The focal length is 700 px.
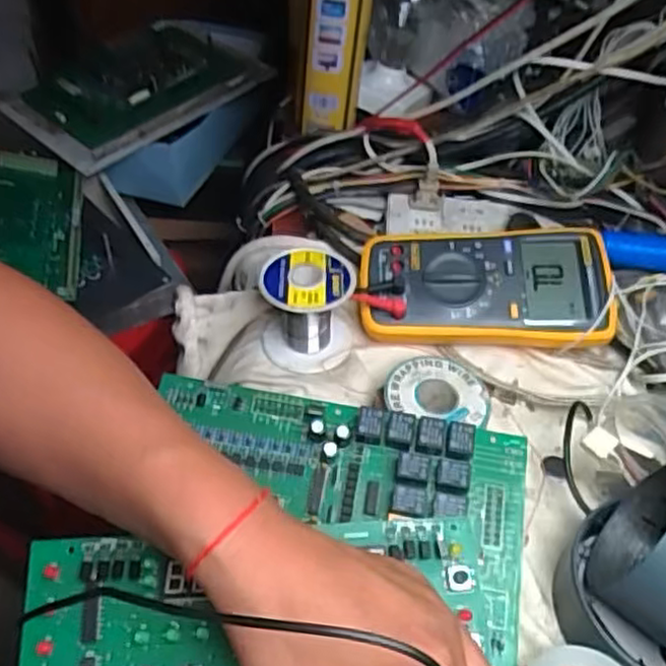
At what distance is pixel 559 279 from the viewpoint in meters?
0.514

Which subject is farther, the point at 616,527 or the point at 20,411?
the point at 616,527

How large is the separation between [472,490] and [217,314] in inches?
8.91

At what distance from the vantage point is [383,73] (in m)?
0.737

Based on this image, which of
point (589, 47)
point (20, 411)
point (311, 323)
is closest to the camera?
point (20, 411)

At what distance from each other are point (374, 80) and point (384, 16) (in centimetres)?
8.0

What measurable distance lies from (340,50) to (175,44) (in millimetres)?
383

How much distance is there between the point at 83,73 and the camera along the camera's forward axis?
0.848 m

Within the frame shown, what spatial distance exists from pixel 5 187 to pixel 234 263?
0.296m

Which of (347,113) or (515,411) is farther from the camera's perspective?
(347,113)

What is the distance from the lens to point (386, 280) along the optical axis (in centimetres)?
50.9

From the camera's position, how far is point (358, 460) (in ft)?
1.381

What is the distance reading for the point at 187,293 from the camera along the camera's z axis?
20.59 inches

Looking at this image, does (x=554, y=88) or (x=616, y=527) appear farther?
(x=554, y=88)

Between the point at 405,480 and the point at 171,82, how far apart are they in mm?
644

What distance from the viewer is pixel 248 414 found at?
43.3 cm

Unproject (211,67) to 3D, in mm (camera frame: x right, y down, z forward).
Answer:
(-153, -335, 871)

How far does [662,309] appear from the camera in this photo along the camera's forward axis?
56.1cm

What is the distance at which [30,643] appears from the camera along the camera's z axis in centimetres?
32.4

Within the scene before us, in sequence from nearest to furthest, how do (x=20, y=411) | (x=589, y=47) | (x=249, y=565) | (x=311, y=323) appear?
(x=249, y=565) < (x=20, y=411) < (x=311, y=323) < (x=589, y=47)

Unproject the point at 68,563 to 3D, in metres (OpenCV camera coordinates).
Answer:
(-0.129, 0.112, 0.342)

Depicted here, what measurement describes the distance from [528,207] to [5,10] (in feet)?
4.798

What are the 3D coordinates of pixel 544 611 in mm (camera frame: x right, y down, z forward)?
(119, 156, 406)
